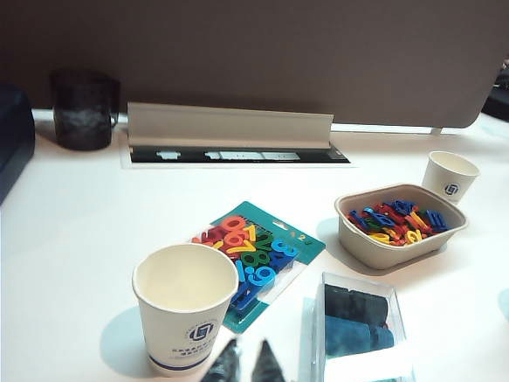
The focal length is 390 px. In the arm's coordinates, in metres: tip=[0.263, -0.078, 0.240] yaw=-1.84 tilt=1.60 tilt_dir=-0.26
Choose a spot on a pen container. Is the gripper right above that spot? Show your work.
Pen container: at (361, 357)
Spot straight below the gripper: below the image
Gap right in the image ≈ 0.093 m
Gap up in the image ≈ 0.158 m
Image right, in the arm's axes = (cos(yaw), sin(yaw)) = (cos(-1.84), sin(-1.84)) = (-0.266, -0.964)
Image up, in the arm's axes = (-sin(yaw), cos(yaw)) = (0.964, -0.266)
Move = gap right × image right + gap up × image up = 0.093 × (-0.266, -0.964) + 0.158 × (0.964, -0.266) = (0.128, -0.132) m
Target = tip + move = (0.263, -0.078) + (0.128, -0.132) = (0.391, -0.210) m
Length of the move = √(0.128² + (-0.132)²) = 0.184 m
Lined up (within 0.02 m)? 0.184 ≥ 0.02, so no
